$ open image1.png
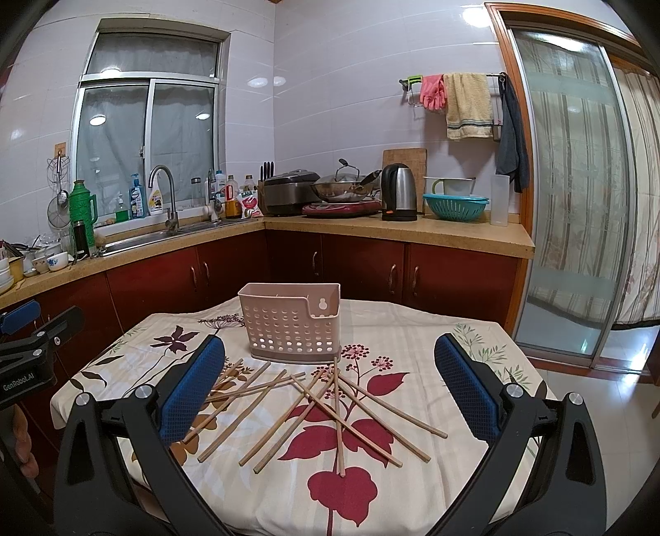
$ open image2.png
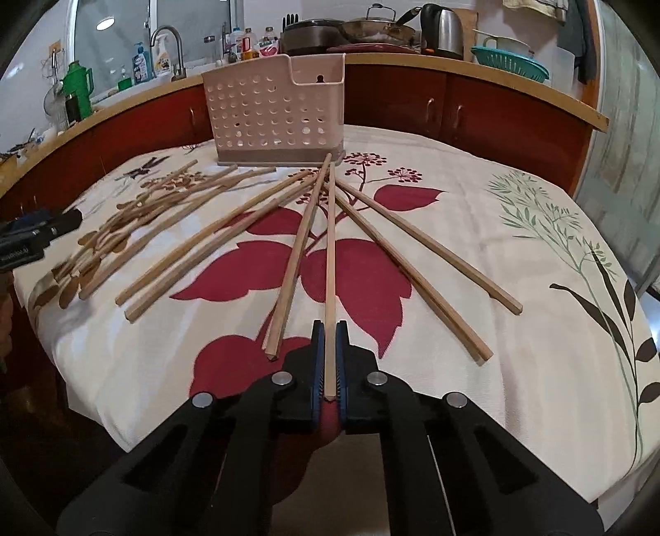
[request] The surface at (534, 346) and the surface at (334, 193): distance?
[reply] 20.7 centimeters or so.
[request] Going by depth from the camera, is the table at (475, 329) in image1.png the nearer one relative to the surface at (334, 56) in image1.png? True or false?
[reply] true
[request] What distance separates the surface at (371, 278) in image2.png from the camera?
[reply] Looks like 16.1 centimeters.
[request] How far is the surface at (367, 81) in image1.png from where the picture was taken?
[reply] 122.9 centimeters from the camera.
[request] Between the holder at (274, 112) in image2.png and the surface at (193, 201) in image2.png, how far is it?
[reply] About 14.2 centimeters apart.
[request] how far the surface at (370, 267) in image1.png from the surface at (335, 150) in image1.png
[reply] My estimate is 97.0 centimeters.
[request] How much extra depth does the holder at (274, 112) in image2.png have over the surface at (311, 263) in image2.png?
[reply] Approximately 8.8 centimeters.
